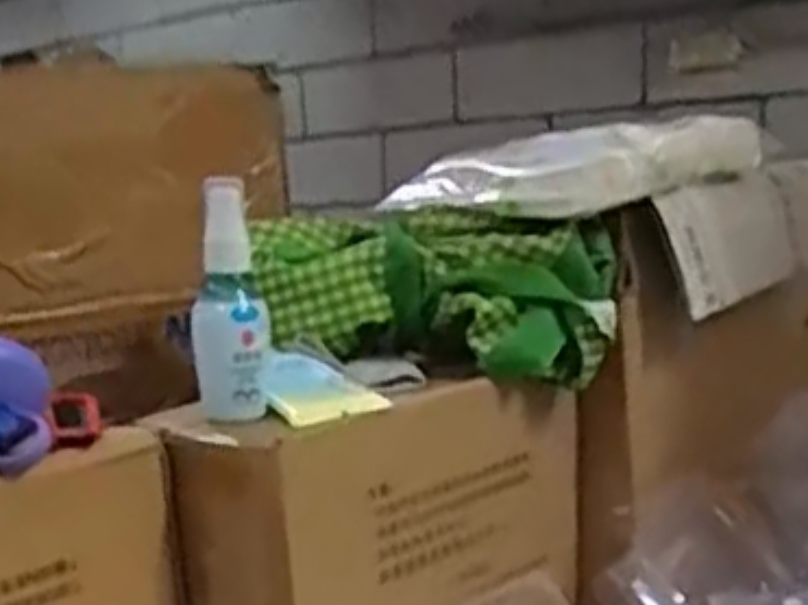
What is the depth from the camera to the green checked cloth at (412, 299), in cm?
78.5
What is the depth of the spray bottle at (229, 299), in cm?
67.5
